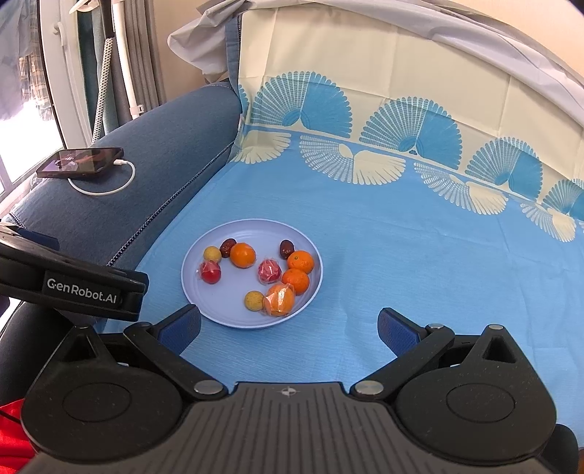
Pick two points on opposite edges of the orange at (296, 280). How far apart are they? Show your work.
Real size ≈ 3.7 cm
Opposite edges: (285, 271), (307, 289)
Size in the image = √((307 - 285)² + (289 - 271)²) = 28 px
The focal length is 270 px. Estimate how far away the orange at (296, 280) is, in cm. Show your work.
Distance = focal length · real size / size in the image = 270 · 3.7 / 28 = 35.7 cm
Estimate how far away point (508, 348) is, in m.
0.063
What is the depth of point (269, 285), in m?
0.382
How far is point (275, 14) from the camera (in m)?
0.524
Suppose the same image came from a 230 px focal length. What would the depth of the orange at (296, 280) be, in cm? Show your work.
Distance = focal length · real size / size in the image = 230 · 3.7 / 28 = 30.4 cm
